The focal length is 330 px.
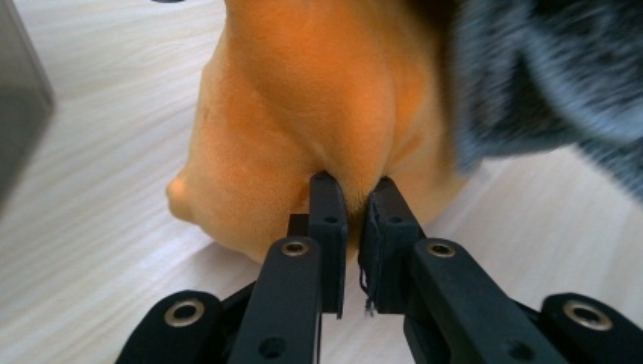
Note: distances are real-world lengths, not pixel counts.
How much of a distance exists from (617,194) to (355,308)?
0.232 m

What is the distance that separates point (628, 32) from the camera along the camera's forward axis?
0.075 metres

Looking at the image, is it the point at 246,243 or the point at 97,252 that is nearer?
the point at 246,243

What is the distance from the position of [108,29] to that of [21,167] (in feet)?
0.460

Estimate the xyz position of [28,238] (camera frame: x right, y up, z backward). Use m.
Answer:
(-0.141, -0.027, -0.156)

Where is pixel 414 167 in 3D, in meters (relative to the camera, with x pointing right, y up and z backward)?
(0.030, 0.005, -0.107)

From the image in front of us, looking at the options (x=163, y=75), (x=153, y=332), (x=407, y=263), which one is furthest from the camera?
(x=163, y=75)

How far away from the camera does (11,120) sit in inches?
6.78

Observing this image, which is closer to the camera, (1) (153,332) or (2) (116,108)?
(1) (153,332)

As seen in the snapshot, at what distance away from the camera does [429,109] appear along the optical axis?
0.108 metres

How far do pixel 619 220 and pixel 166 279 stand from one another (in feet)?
0.979

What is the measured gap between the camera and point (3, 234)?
15.6 centimetres

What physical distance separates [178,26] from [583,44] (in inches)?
11.33

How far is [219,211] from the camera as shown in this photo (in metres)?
0.120

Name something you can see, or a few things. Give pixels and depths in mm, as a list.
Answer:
- orange cloth (304, 99): 99 mm

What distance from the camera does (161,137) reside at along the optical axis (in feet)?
0.675

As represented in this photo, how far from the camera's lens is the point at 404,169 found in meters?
0.103

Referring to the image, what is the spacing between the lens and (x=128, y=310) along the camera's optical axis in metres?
0.146
